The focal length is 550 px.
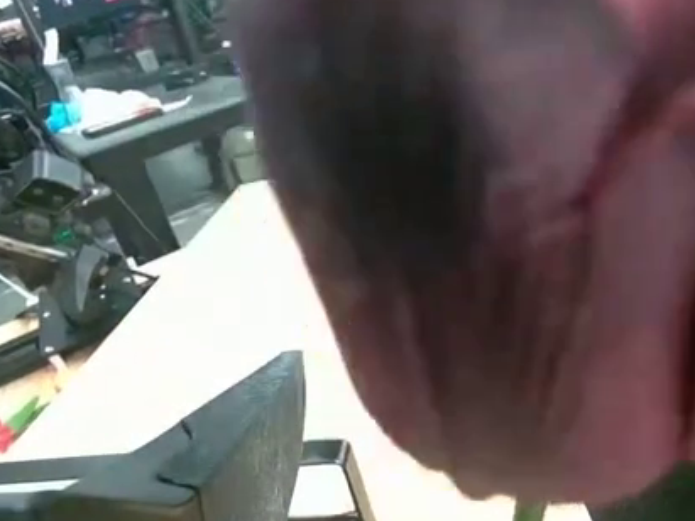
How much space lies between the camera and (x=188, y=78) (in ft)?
5.107

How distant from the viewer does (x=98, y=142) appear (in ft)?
3.696

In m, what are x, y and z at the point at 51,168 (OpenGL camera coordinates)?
(-0.267, 0.083, -0.517)

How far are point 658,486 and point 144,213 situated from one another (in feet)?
3.990

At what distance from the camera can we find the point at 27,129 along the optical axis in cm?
56.6

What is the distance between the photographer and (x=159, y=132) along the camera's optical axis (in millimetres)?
1139

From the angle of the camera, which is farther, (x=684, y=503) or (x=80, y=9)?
(x=80, y=9)

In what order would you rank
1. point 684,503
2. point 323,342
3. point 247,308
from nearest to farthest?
1. point 684,503
2. point 323,342
3. point 247,308

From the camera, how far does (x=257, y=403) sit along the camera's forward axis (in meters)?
0.081

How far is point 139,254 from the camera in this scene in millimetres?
1227

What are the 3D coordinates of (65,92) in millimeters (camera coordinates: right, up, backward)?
(-623, 372, -1266)

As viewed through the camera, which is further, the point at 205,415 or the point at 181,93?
the point at 181,93

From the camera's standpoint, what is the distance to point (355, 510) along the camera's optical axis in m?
0.200

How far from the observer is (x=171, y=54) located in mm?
1596

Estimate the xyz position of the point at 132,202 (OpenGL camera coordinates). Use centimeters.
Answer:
(-44.1, 12.0, -116.8)

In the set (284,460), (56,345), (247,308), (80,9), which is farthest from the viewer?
(80,9)

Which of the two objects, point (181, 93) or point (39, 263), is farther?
point (181, 93)

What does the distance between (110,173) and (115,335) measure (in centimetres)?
83.2

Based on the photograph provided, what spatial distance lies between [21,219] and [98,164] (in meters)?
0.624

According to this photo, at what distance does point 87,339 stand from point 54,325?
6.2 centimetres

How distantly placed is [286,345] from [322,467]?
12.6cm

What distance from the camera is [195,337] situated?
34.9cm

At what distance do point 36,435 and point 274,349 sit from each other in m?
0.135
